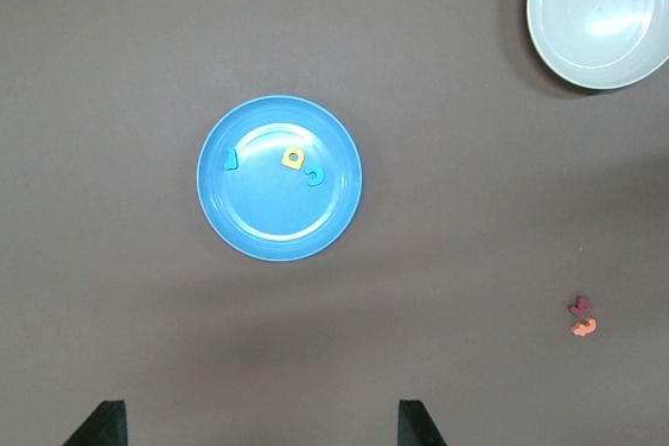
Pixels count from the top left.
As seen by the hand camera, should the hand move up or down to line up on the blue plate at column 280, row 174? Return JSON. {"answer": "up"}
